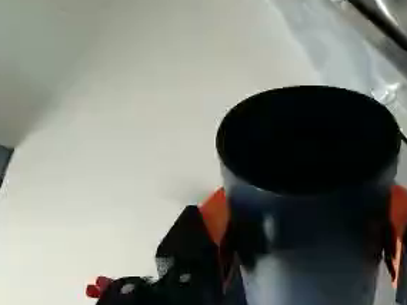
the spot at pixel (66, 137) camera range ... 23.7 in
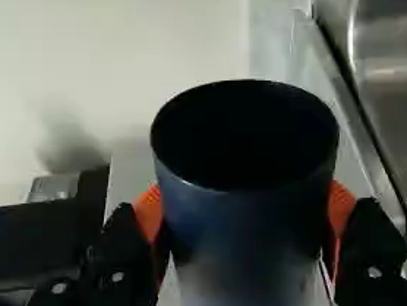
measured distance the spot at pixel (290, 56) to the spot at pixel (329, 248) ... 16.4 in
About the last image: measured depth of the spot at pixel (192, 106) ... 5.6 in
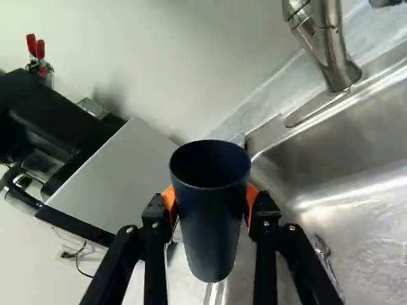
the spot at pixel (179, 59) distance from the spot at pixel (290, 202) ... 20.4 in
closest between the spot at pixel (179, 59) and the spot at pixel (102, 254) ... the spot at pixel (179, 59)
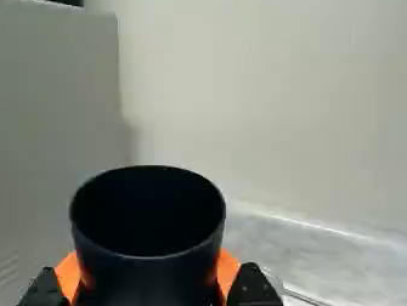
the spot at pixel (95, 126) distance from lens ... 13.7 in
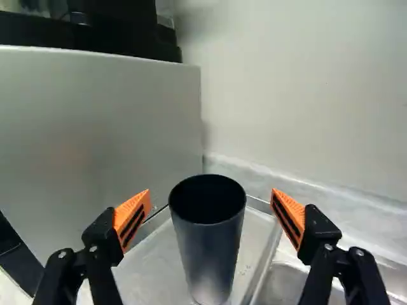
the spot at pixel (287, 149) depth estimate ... 14.0 in
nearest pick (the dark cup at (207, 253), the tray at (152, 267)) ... the dark cup
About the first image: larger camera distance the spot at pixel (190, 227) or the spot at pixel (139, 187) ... the spot at pixel (139, 187)
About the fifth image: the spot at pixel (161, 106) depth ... 11.0 in
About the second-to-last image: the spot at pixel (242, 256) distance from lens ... 15.9 in
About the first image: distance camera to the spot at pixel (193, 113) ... 23.4 in
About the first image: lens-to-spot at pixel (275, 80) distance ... 22.2 in
